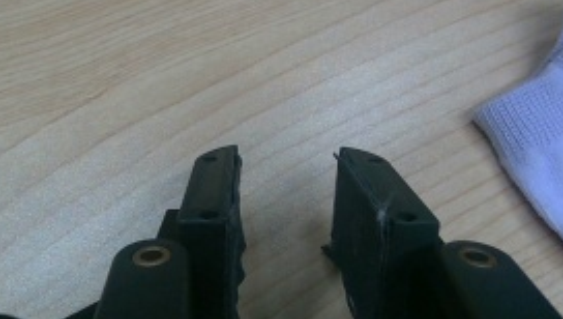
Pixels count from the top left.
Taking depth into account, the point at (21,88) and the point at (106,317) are 95 mm apart.
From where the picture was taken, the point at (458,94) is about 135 mm away.
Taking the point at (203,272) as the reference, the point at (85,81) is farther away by 53 mm.
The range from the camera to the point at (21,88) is 124 mm.
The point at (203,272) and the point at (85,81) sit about 80 mm from each other.
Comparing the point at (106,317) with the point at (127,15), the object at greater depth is the point at (127,15).
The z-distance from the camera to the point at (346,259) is 88 mm.
